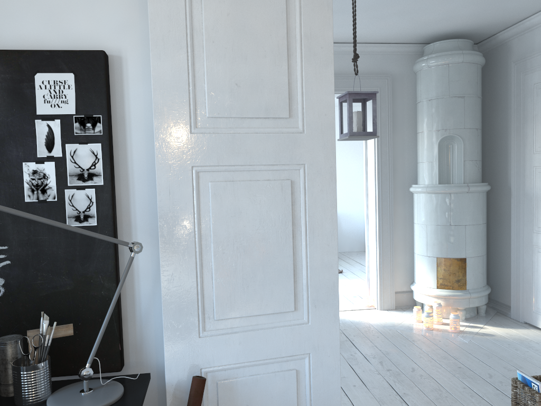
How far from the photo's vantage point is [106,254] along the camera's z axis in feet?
5.57

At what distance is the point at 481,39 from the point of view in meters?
4.81

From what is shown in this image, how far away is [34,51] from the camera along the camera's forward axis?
163 centimetres

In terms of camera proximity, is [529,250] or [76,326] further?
[529,250]

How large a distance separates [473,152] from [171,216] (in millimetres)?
3785

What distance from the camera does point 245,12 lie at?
1645 millimetres

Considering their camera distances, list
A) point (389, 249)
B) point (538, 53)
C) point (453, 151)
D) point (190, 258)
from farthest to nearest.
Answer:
point (389, 249) → point (453, 151) → point (538, 53) → point (190, 258)

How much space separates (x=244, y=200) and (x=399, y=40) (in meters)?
3.80

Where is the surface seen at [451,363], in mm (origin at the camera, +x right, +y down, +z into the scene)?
(1385, 1158, 3574)

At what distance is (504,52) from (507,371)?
10.2ft

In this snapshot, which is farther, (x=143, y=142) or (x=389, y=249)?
(x=389, y=249)

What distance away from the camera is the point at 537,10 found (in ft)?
13.1

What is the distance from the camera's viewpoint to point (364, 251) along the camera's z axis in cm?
917

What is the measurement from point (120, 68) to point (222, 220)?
0.68 metres

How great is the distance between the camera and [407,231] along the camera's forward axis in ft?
16.7

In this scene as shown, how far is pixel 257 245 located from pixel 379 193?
138 inches

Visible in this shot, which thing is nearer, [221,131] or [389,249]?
[221,131]

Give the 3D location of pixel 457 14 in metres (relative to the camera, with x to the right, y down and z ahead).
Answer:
(1.61, -1.70, 4.03)

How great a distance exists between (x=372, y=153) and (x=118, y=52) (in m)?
3.72

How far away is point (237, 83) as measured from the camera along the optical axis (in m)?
1.65

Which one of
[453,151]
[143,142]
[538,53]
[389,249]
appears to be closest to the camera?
[143,142]

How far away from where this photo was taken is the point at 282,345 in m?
1.75

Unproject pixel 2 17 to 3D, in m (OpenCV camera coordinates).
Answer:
(-0.95, -0.69, 1.66)
